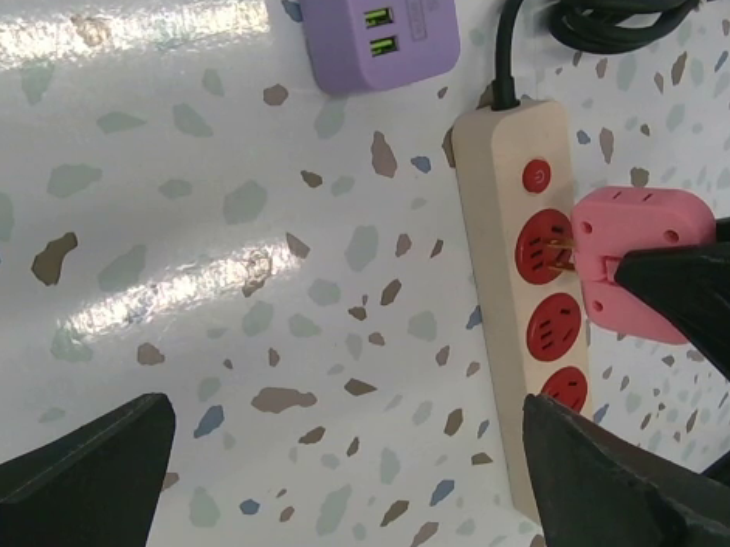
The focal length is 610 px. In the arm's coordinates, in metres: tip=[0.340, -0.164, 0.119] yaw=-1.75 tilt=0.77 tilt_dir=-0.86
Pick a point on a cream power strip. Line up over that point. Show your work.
Cream power strip: pixel (512, 152)
Where the gripper would land: (209, 302)
Gap right in the picture ~ 0.129 m
Gap up in the picture ~ 0.057 m
Picture right, in the arm's axes = (cos(yaw), sin(yaw)) = (cos(-1.75), sin(-1.75)) = (-0.178, -0.984)
Picture up, in the arm's axes = (-sin(yaw), cos(yaw)) = (0.984, -0.178)
Move = gap right * picture right + gap up * picture up = 0.129 * (-0.178, -0.984) + 0.057 * (0.984, -0.178) = (0.033, -0.137) m
New position = tip + move = (0.340, -0.164) + (0.033, -0.137) = (0.373, -0.301) m
Length of the move = sqrt(0.033**2 + (-0.137)**2) = 0.141 m
Already lined up (within 0.02 m)? 0.141 >= 0.02, so no
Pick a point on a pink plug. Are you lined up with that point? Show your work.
Pink plug: pixel (619, 222)
Where the gripper would land: (209, 302)
Gap right in the picture ~ 0.147 m
Gap up in the picture ~ 0.031 m
Picture right, in the arm's axes = (cos(yaw), sin(yaw)) = (cos(-1.75), sin(-1.75)) = (-0.178, -0.984)
Picture up, in the arm's axes = (-sin(yaw), cos(yaw)) = (0.984, -0.178)
Move = gap right * picture right + gap up * picture up = 0.147 * (-0.178, -0.984) + 0.031 * (0.984, -0.178) = (0.004, -0.150) m
New position = tip + move = (0.340, -0.164) + (0.004, -0.150) = (0.344, -0.314) m
Length of the move = sqrt(0.004**2 + (-0.150)**2) = 0.150 m
Lined up (within 0.02 m)? 0.150 >= 0.02, so no
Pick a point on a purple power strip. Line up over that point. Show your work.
Purple power strip: pixel (357, 58)
Where the gripper would land: (209, 302)
Gap right in the picture ~ 0.047 m
Gap up in the picture ~ 0.090 m
Picture right, in the arm's axes = (cos(yaw), sin(yaw)) = (cos(-1.75), sin(-1.75)) = (-0.178, -0.984)
Picture up, in the arm's axes = (-sin(yaw), cos(yaw)) = (0.984, -0.178)
Move = gap right * picture right + gap up * picture up = 0.047 * (-0.178, -0.984) + 0.090 * (0.984, -0.178) = (0.080, -0.062) m
New position = tip + move = (0.340, -0.164) + (0.080, -0.062) = (0.420, -0.226) m
Length of the move = sqrt(0.080**2 + (-0.062)**2) = 0.101 m
Already lined up (within 0.02 m)? 0.101 >= 0.02, so no
